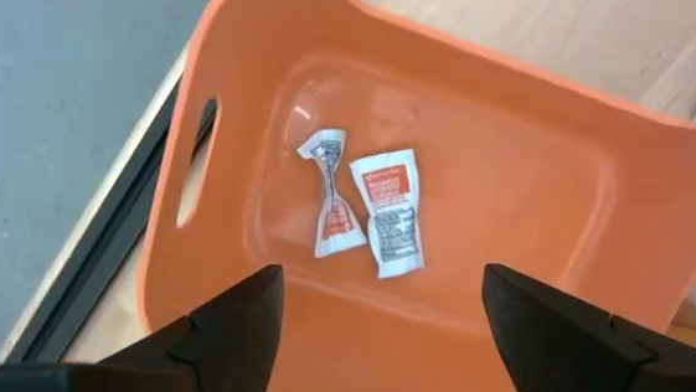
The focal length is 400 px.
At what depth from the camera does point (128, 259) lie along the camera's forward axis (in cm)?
20.1

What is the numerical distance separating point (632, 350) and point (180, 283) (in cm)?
13.1

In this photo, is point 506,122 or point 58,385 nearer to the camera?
point 58,385

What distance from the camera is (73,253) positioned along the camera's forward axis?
0.632 ft

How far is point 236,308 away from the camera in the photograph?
77 mm

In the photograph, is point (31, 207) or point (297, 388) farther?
point (31, 207)

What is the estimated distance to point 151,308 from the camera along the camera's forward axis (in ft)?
0.428

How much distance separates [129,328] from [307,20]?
179mm

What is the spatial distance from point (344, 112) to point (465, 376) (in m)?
0.134

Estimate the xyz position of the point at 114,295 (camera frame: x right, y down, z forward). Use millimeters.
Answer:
(-122, 52, 205)

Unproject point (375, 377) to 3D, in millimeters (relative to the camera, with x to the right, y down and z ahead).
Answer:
(11, 74, 160)

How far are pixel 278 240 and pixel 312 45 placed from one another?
0.304ft

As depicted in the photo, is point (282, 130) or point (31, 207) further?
point (31, 207)

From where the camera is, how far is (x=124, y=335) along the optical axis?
0.210 m

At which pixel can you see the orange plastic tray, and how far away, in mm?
[527, 192], 197 mm

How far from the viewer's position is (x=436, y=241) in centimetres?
20.2

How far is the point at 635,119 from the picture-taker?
5.99 inches

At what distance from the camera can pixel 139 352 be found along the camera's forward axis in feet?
0.198
